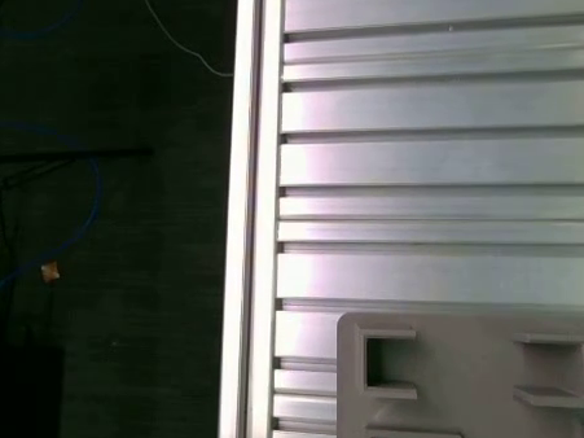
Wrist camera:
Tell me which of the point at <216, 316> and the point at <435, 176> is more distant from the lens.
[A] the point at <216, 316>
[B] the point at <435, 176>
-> [A]
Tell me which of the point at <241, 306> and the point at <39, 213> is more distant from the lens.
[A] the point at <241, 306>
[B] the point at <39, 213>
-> [B]
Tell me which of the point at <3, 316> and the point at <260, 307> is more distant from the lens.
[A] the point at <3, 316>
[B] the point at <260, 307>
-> [A]
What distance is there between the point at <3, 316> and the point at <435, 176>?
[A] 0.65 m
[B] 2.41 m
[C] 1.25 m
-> [C]
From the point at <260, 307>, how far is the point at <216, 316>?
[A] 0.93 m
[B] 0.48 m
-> [A]
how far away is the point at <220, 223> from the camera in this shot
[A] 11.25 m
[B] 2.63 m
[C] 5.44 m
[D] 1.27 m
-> [D]
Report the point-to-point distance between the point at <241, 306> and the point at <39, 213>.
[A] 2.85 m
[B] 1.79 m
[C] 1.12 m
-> [C]
